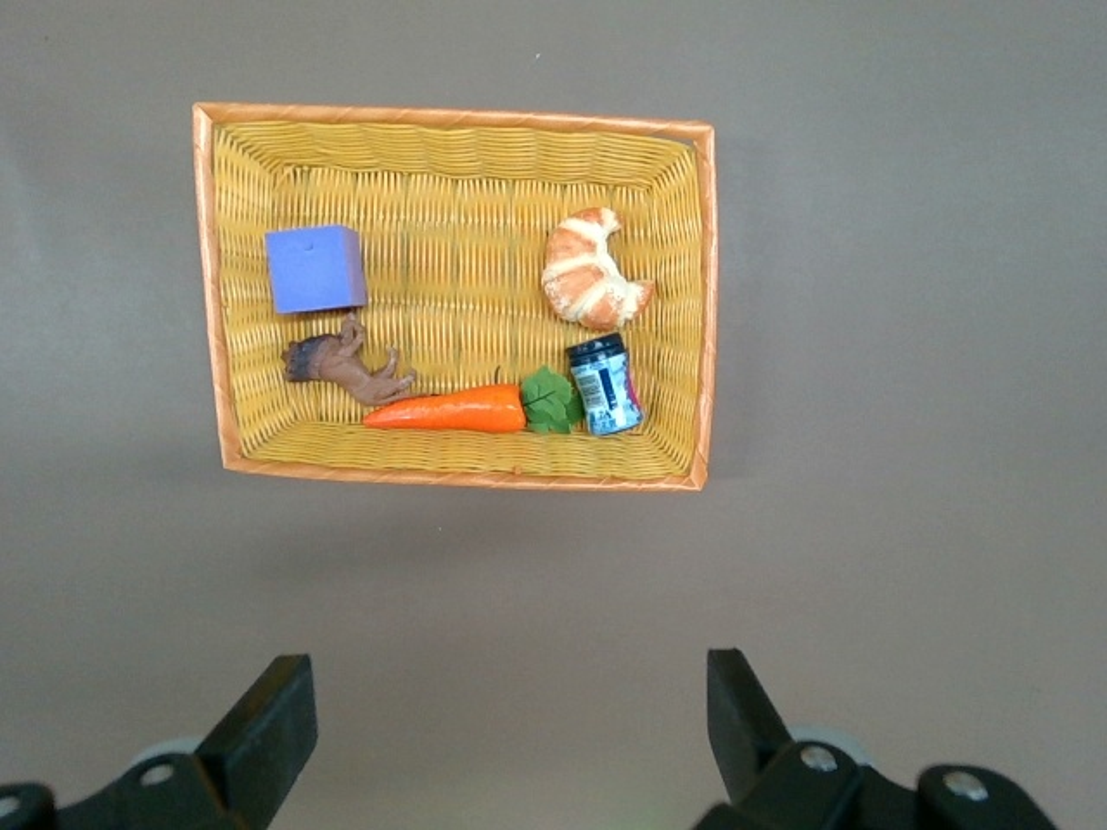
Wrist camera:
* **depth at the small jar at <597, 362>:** 54.4 centimeters.
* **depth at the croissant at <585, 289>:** 53.2 centimeters.
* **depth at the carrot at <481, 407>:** 56.0 centimeters.
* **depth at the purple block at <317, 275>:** 51.4 centimeters.
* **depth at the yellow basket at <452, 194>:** 56.2 centimeters.
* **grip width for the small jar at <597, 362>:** 4.1 centimeters.
